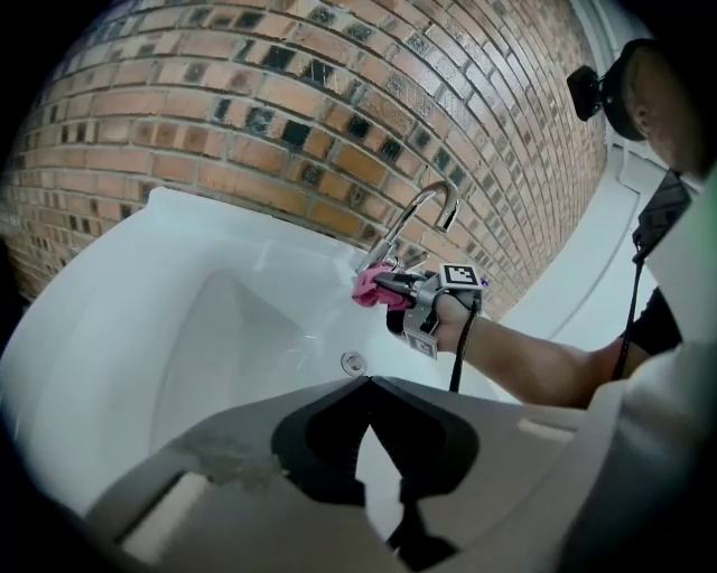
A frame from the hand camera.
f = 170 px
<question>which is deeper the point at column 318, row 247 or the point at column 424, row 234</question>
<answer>point at column 424, row 234</answer>
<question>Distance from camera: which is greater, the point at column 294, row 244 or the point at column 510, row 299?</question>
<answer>point at column 510, row 299</answer>
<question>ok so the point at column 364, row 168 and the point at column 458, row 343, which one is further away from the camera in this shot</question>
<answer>point at column 364, row 168</answer>
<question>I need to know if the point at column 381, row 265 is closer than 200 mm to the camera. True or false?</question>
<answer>false</answer>
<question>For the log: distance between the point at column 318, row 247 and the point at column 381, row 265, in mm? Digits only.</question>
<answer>148</answer>
